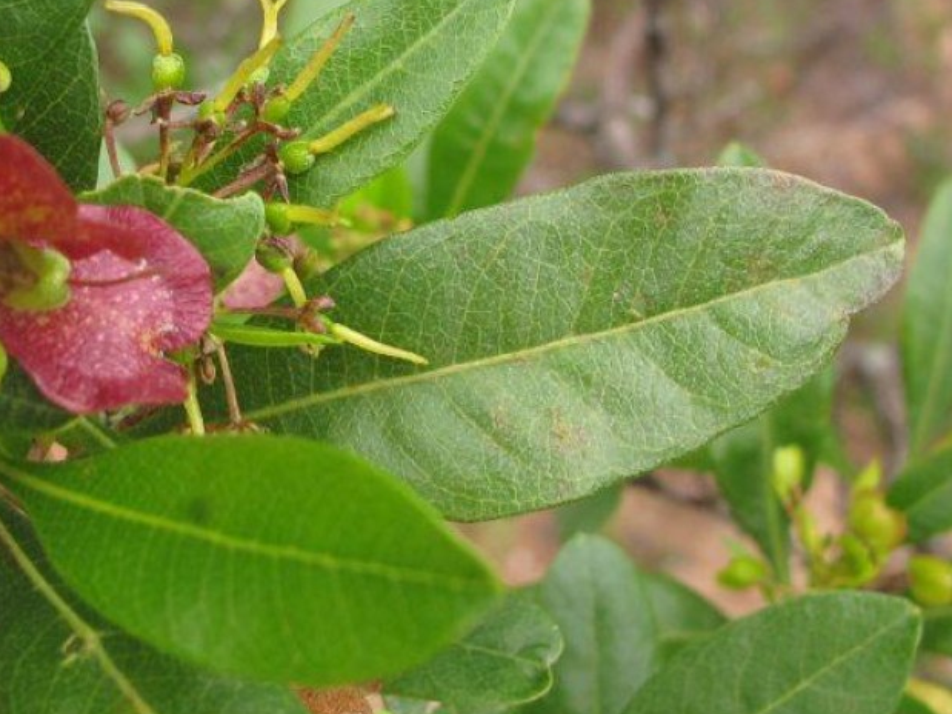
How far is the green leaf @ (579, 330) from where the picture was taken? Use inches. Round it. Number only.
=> 8
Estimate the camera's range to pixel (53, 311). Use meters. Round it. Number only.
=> 0.18
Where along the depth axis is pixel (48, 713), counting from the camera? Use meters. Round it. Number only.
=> 0.19
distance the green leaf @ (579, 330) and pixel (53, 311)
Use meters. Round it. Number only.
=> 0.05
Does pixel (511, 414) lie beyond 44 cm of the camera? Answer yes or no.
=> No.
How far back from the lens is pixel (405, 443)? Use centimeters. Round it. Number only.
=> 20
